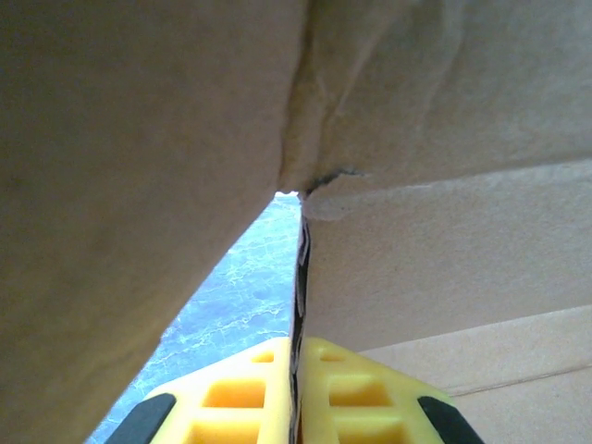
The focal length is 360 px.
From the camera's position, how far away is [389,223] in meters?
0.073

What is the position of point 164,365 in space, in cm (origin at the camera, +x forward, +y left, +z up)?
(25.2, 8.9, -10.0)

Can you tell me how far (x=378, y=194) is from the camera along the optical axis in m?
0.067

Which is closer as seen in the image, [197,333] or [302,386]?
[302,386]

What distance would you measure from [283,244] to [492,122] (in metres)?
0.302

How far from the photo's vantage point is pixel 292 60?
2.08 inches

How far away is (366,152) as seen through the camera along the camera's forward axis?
0.062 metres

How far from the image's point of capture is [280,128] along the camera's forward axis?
2.32 inches

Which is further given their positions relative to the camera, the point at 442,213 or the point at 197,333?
the point at 197,333

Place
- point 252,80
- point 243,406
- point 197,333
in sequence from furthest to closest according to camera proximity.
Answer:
point 197,333, point 243,406, point 252,80

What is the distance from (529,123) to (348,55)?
0.036 m

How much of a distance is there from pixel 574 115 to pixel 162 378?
257 millimetres

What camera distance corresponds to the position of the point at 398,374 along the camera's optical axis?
7.2 cm

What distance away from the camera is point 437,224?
0.250 feet

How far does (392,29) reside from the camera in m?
0.052

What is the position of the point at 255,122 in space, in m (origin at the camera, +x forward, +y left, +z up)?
(0.056, 0.005, 0.015)

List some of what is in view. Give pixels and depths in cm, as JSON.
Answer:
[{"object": "paper box", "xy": [444, 268], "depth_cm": 8.8}]

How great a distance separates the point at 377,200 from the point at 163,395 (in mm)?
53
